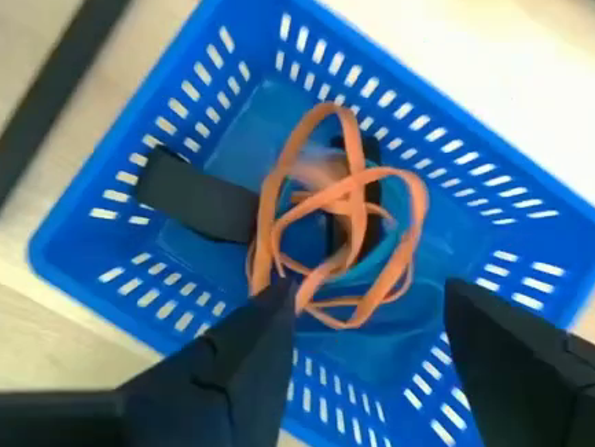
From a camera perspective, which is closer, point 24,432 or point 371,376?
point 24,432

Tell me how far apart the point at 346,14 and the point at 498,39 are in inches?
2.73

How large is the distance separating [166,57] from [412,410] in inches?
6.03

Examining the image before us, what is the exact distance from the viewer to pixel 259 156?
0.19m

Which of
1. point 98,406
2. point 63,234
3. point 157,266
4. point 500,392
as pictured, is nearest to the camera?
point 98,406

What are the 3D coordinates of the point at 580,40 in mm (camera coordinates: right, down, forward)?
(131, -85, 195)

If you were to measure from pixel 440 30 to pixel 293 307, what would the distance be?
157 mm

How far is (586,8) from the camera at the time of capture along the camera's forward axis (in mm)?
195

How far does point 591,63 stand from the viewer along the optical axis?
7.68 inches

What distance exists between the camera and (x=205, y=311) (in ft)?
0.55

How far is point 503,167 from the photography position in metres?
0.14

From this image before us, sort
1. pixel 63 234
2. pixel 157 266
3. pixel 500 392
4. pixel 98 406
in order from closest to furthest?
pixel 98 406 < pixel 500 392 < pixel 63 234 < pixel 157 266

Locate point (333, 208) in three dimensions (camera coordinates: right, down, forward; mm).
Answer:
(14, -6, 168)

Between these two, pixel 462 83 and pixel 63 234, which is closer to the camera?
pixel 63 234

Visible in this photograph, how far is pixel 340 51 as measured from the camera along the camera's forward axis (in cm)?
14.3

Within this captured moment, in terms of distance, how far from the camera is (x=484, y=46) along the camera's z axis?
0.19 metres

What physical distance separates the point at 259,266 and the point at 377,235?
4.6cm

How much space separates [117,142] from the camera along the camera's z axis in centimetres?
13.4

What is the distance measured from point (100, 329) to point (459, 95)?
0.18 metres

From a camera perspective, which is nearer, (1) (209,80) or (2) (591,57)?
(1) (209,80)

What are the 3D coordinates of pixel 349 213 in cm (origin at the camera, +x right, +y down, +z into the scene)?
(2.0, -0.4, 16.6)

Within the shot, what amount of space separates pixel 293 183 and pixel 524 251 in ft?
0.31

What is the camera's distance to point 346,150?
0.17 m
